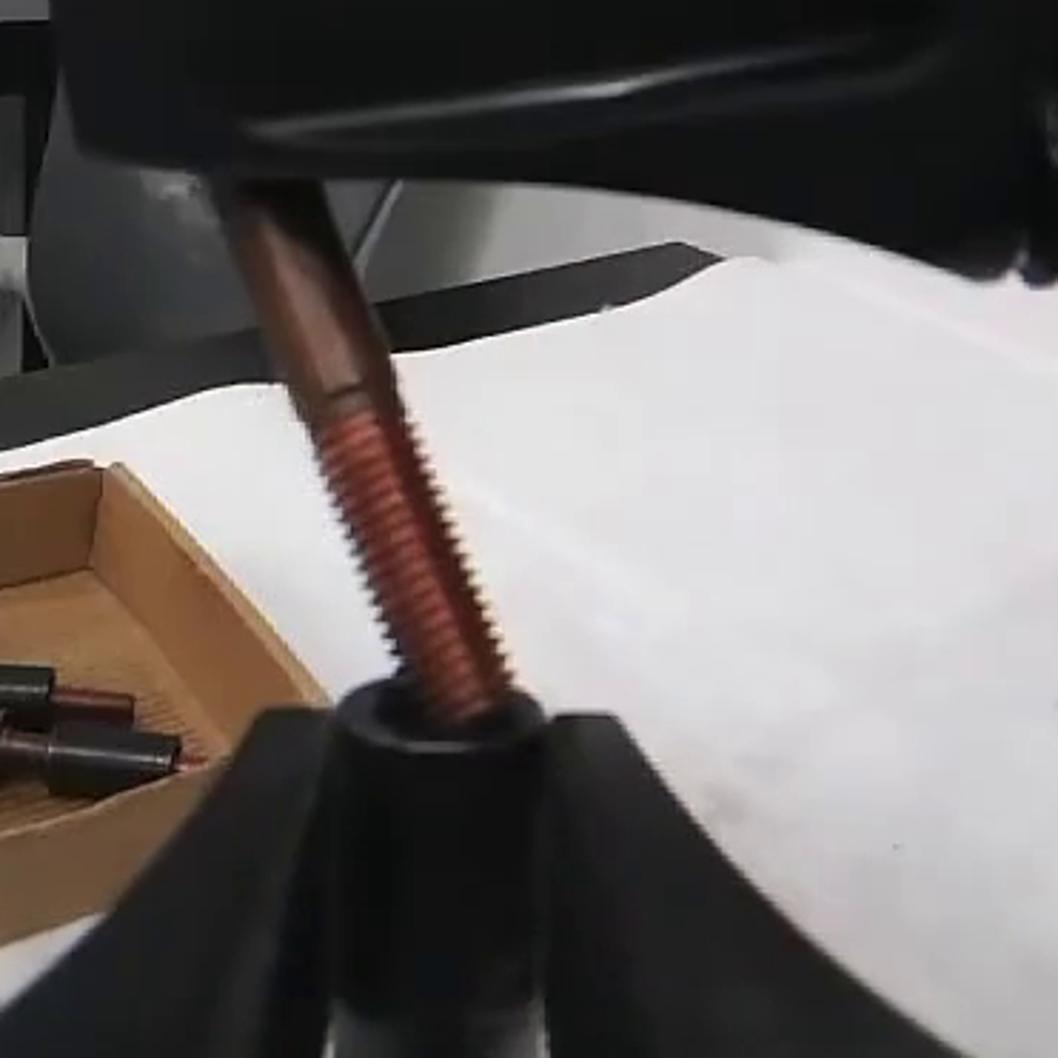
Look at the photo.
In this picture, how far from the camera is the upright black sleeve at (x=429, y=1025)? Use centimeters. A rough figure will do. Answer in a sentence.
The camera is separated from the upright black sleeve at (x=429, y=1025) by 11cm.
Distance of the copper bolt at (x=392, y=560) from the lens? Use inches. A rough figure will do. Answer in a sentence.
The range from the camera to the copper bolt at (x=392, y=560) is 4in.
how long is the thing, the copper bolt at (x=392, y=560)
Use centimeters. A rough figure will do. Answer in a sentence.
The true length of the copper bolt at (x=392, y=560), not its pixel size, is 5cm.
